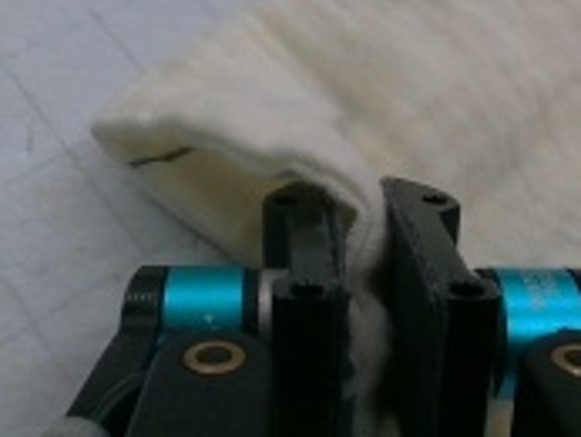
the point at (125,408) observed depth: 7 centimeters
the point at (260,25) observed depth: 11 centimeters
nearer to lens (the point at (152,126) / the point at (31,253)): the point at (152,126)
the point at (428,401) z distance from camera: 8 centimeters
